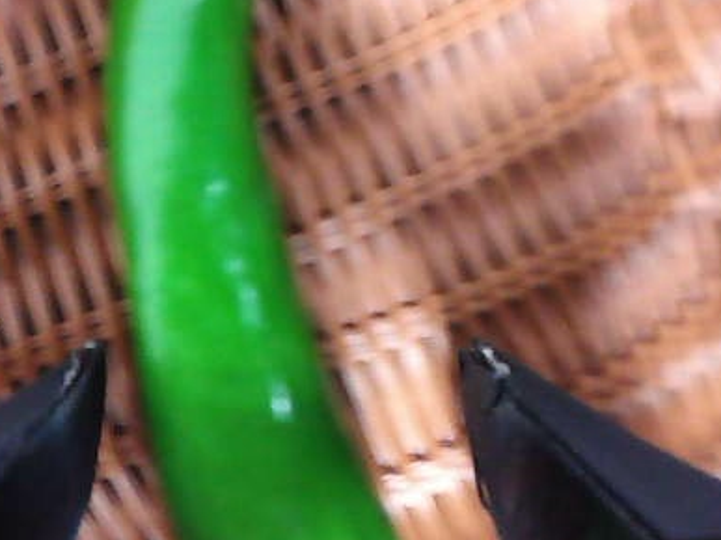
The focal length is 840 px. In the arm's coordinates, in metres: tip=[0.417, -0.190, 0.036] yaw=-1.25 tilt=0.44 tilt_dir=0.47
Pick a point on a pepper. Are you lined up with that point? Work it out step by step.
Pepper: at (218, 293)
Going straight down, the gripper lands at: (285, 371)
Gap right in the image ~ -0.007 m
Gap up in the image ~ 0.013 m
Image right, in the arm's axes = (cos(yaw), sin(yaw)) = (cos(-1.25), sin(-1.25)) = (0.315, -0.949)
Image up, in the arm's axes = (-sin(yaw), cos(yaw)) = (0.949, 0.315)
Move = gap right * image right + gap up * image up = -0.007 * (0.315, -0.949) + 0.013 * (0.949, 0.315) = (0.010, 0.011) m
New position = tip + move = (0.417, -0.190) + (0.010, 0.011) = (0.427, -0.179) m
Distance to move = sqrt(0.010**2 + 0.011**2) = 0.015 m
Lined up (within 0.02 m)? 0.015 < 0.02, so yes
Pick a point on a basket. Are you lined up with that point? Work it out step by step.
Basket: at (569, 123)
Going straight down, the gripper lands at: (285, 371)
Gap right in the image ~ 0.047 m
Gap up in the image ~ 0.040 m
Image right, in the arm's axes = (cos(yaw), sin(yaw)) = (cos(-1.25), sin(-1.25)) = (0.315, -0.949)
Image up, in the arm's axes = (-sin(yaw), cos(yaw)) = (0.949, 0.315)
Move = gap right * image right + gap up * image up = 0.047 * (0.315, -0.949) + 0.040 * (0.949, 0.315) = (0.053, -0.032) m
New position = tip + move = (0.417, -0.190) + (0.053, -0.032) = (0.470, -0.222) m
Distance to move = sqrt(0.053**2 + (-0.032)**2) = 0.062 m
Lined up (within 0.02 m)? 0.062 >= 0.02, so no
